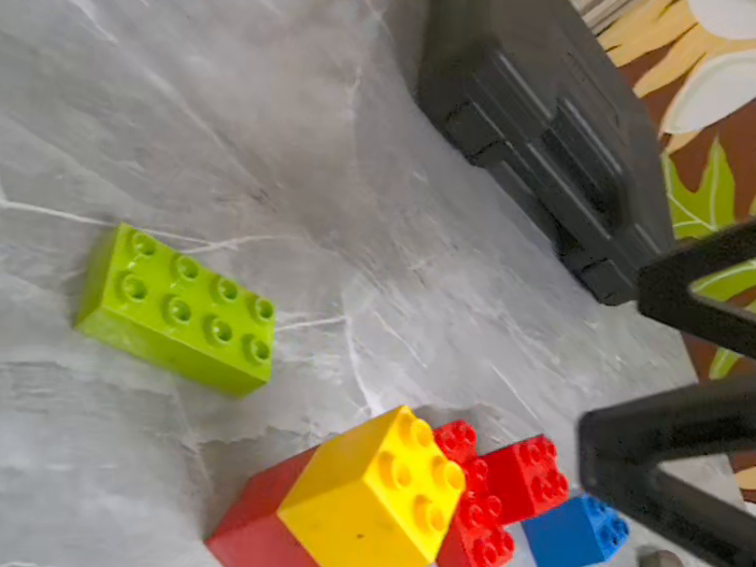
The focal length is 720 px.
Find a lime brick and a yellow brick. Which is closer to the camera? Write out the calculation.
Lime brick: at (161, 309), depth ≈ 23.4 cm
Yellow brick: at (369, 506), depth ≈ 19.7 cm
Comparison: 19.7 < 23.4
Closer to the camera: yellow brick
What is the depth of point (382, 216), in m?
0.385
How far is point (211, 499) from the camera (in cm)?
24.5
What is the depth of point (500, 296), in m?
0.450
